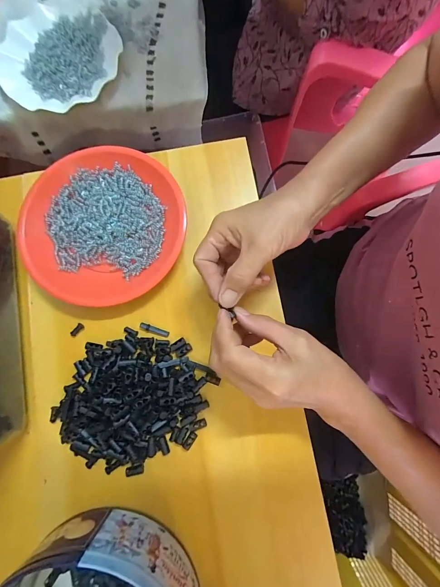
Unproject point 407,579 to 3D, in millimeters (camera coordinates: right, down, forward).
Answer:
(421, 643, 648)

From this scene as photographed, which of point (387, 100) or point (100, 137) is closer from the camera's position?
point (387, 100)

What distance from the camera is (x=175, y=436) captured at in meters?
0.315

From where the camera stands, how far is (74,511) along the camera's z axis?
11.83 inches

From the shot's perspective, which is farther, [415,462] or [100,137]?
[100,137]

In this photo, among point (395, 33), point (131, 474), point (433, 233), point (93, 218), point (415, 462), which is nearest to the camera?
point (433, 233)

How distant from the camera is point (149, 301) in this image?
0.350 metres

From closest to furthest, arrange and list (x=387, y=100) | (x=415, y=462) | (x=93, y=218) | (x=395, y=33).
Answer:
(x=415, y=462) → (x=387, y=100) → (x=93, y=218) → (x=395, y=33)

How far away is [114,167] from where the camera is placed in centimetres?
36.5

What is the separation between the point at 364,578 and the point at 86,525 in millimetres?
744

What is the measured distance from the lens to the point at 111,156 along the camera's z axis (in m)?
0.359

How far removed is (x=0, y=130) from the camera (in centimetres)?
45.8

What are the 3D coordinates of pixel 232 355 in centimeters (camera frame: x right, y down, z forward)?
(0.9, 4.9, 22.6)

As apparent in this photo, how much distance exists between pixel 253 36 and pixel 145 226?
0.460 m

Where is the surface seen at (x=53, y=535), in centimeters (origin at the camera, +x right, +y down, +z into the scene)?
(-16.1, 23.4, 27.9)

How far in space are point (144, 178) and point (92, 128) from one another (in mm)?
198

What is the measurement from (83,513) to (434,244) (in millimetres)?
407

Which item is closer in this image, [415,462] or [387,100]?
[415,462]

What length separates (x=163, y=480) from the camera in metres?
0.311

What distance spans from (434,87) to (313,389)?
30.7 centimetres

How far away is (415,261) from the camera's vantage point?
8.86 inches

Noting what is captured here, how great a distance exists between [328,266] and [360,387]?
29.3 cm

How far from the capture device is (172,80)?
44.3 cm
